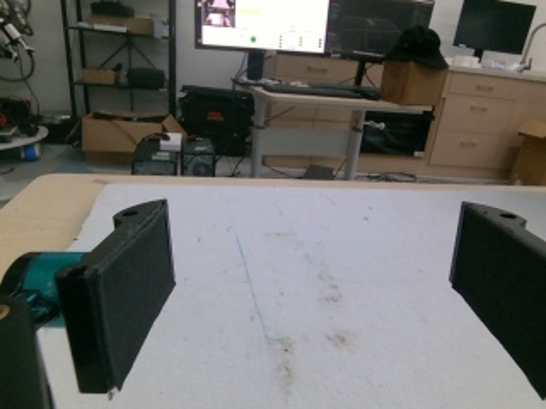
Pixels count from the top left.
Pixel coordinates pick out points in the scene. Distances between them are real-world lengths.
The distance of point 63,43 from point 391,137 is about 2.47 m.
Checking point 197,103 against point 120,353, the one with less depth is point 120,353.
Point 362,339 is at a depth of 0.23 m.
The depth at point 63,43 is 2.62 m.
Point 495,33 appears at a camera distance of 2.83 m.
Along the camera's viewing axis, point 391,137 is 2.80 m out.
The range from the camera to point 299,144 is 2.50 m.
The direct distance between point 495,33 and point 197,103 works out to 2.35 m.
